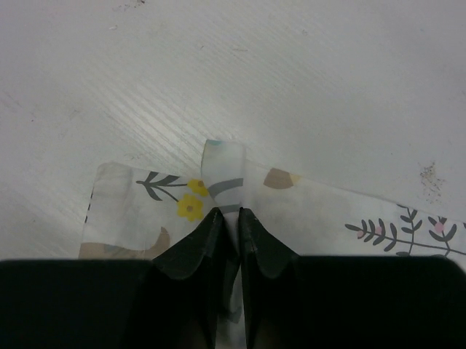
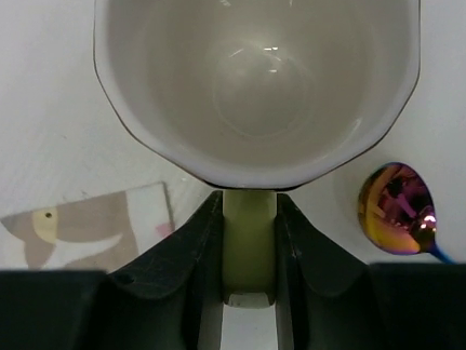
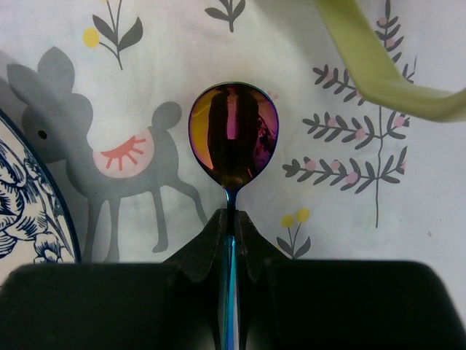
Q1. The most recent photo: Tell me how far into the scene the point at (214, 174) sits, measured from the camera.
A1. About 127 millimetres.

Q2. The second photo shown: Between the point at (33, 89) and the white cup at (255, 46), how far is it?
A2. About 127 millimetres.

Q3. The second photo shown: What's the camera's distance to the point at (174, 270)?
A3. About 81 millimetres.

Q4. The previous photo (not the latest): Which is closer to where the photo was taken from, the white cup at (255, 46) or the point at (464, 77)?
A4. The white cup at (255, 46).

